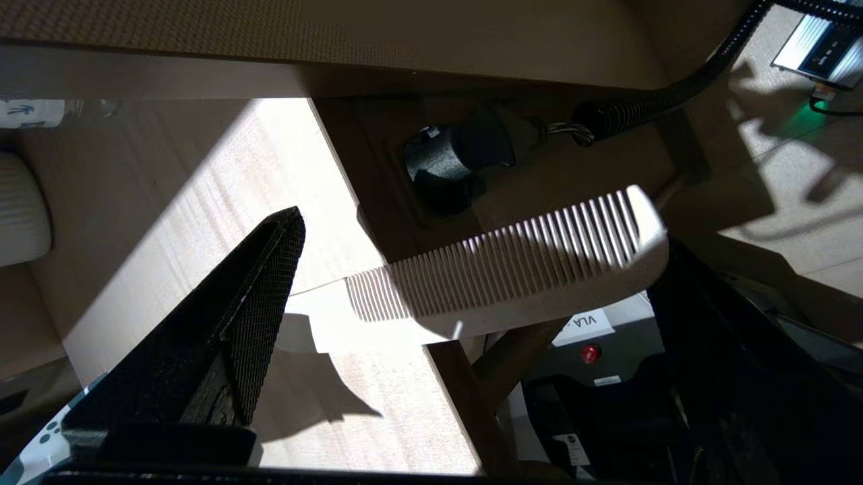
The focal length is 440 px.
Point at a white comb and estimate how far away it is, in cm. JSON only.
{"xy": [561, 263], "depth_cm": 10.5}
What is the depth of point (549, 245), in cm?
10.6
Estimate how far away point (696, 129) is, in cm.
72.9
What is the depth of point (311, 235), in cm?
16.3
